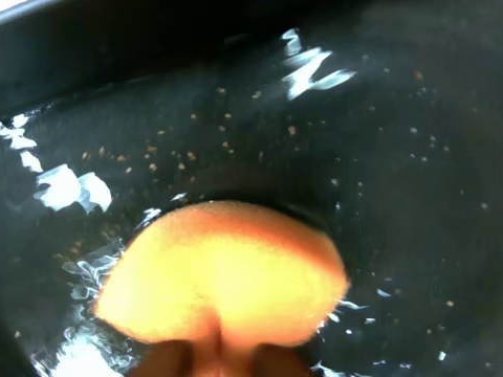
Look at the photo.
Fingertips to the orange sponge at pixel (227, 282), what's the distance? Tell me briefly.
Measured at the fingertips, my distance to the orange sponge at pixel (227, 282) is 0.8in.

